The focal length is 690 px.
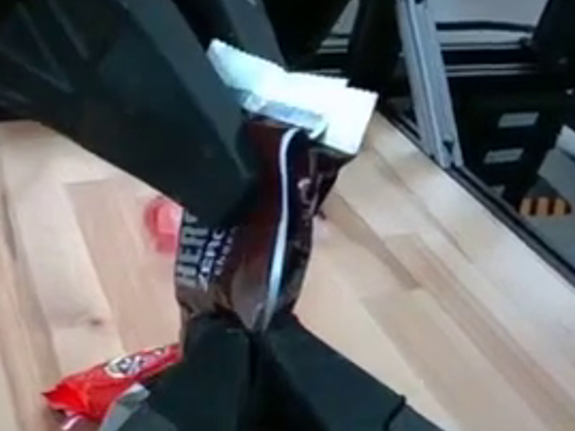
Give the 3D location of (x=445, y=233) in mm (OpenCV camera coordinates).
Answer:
(98, 12, 460)

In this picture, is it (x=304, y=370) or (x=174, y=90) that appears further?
(x=174, y=90)

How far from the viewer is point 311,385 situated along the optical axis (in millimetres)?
81

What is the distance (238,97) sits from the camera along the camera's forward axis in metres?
0.113

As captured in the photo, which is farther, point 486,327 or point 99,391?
point 486,327

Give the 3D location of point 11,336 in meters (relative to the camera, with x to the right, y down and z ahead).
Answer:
(-0.129, 0.056, 0.308)

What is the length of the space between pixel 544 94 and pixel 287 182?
25.35 inches

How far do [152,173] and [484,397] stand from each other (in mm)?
276

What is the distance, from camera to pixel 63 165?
0.432 meters

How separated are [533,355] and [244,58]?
1.018 ft

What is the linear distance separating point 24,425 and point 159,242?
141 mm

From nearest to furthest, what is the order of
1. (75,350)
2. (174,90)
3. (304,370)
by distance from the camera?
(304,370) < (174,90) < (75,350)

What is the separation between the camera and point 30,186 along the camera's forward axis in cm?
40.7

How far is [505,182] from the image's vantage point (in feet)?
2.412

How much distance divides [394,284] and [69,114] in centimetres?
30.6

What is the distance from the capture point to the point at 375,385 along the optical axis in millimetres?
82

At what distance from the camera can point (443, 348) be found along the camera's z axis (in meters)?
0.368

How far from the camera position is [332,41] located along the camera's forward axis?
613 mm

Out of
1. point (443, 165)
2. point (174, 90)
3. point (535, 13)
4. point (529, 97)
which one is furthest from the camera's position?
point (535, 13)

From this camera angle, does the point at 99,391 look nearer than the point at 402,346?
Yes

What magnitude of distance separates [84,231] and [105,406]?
0.456ft

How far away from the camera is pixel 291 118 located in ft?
0.364

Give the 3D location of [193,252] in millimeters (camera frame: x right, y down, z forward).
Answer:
(-16, 6, 114)
